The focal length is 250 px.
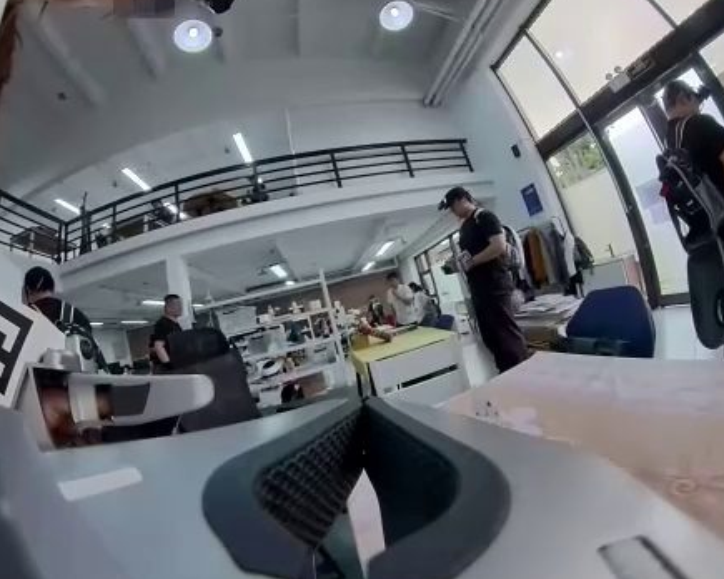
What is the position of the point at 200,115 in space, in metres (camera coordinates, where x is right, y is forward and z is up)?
(-3.089, 3.687, 3.250)

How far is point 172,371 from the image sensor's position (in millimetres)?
1003

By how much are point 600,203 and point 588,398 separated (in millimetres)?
3708

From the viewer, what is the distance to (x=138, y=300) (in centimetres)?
488.9

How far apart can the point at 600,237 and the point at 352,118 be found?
15.007 ft

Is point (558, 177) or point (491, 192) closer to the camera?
point (558, 177)

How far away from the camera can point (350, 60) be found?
13.283ft

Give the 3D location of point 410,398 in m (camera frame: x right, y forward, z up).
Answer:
(0.178, 0.895, -0.410)

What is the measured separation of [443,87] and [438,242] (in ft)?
12.344

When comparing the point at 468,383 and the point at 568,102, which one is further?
the point at 568,102

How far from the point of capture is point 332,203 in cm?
355.1

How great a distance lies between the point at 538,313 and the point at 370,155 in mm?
3548

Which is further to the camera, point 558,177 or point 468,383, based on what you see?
point 558,177

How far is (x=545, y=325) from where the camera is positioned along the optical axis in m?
2.418

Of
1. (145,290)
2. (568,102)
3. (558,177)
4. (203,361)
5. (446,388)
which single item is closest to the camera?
(446,388)

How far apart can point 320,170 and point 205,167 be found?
3.598 meters

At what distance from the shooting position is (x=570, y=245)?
8.532ft

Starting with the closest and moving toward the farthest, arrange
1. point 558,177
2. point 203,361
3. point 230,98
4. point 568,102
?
point 203,361
point 568,102
point 558,177
point 230,98

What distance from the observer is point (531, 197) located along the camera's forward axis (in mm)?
3300

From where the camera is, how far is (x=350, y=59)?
4052 mm

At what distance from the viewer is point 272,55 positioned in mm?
3718

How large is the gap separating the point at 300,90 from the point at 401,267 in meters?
5.553

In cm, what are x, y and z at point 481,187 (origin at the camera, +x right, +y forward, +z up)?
(213.4, 400.3, 181.4)
